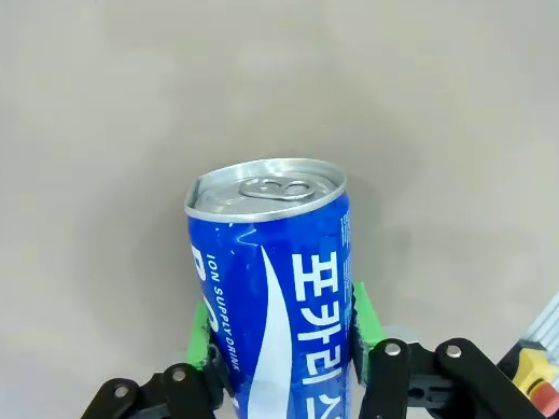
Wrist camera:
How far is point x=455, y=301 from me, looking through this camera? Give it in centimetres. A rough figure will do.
I'd estimate 19 centimetres.
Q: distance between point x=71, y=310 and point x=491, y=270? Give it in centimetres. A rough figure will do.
That's roughly 22 centimetres.
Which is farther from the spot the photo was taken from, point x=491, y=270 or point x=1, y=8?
The more distant is point x=491, y=270.
